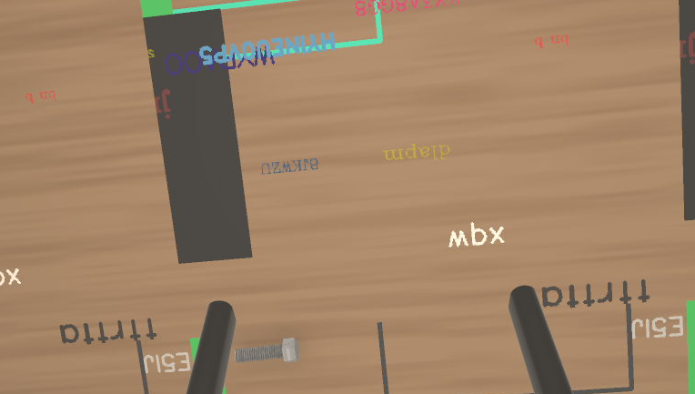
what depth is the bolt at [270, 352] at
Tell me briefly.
Estimated at 24.1 cm.
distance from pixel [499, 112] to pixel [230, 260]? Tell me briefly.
About 12.9 cm apart.
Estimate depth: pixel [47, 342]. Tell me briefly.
Depth: 25.6 cm.
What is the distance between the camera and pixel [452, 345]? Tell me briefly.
24.1 cm, roughly.
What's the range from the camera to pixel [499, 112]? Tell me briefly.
22.6 cm, roughly.
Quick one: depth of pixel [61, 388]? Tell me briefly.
It's roughly 25.9 cm from the lens.
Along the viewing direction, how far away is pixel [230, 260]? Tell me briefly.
That's 24.4 cm.
